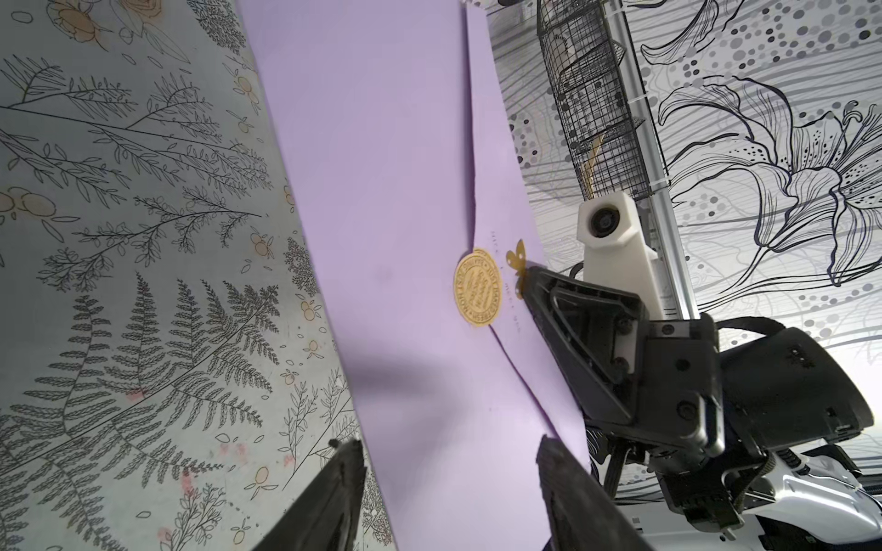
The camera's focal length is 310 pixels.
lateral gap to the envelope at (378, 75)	0.019 m to the left
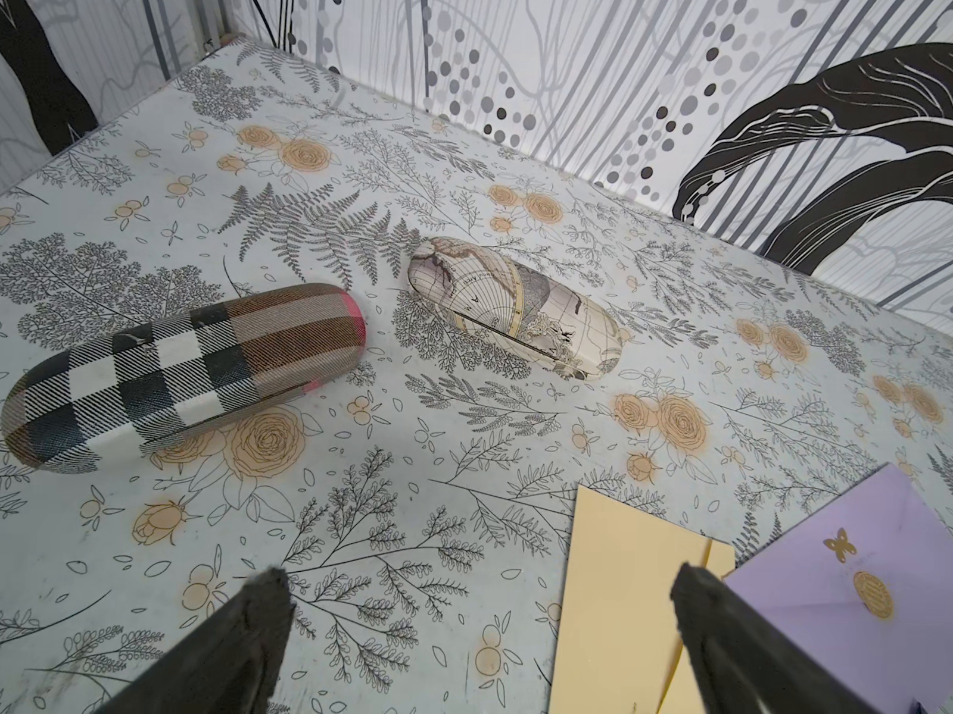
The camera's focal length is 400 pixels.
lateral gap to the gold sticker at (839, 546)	0.255 m to the right
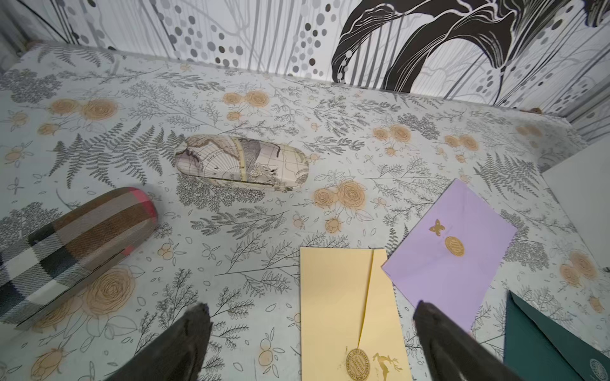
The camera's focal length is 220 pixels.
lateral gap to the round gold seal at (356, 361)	0.047 m to the right
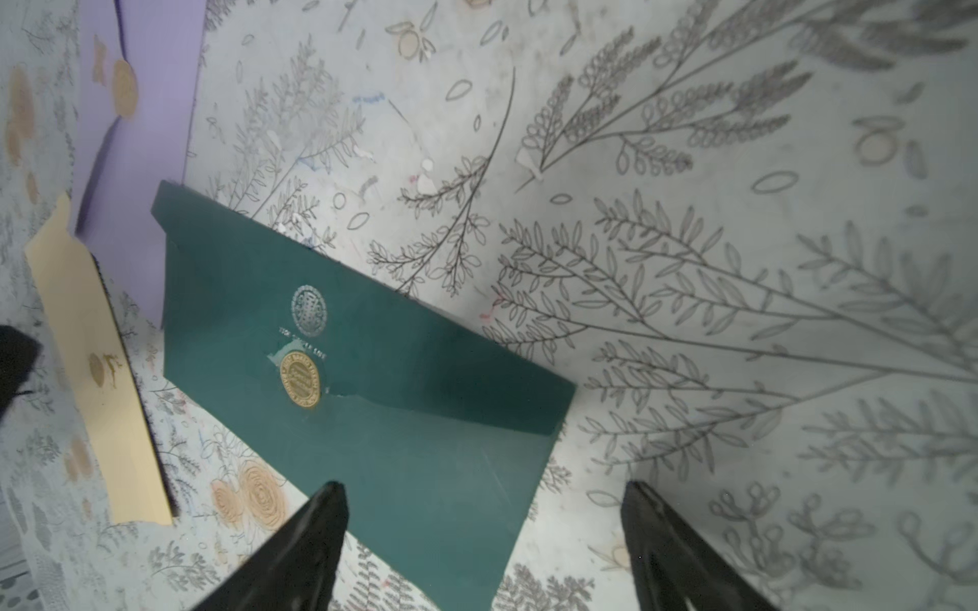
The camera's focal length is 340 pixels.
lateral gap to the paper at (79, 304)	0.297 m to the left
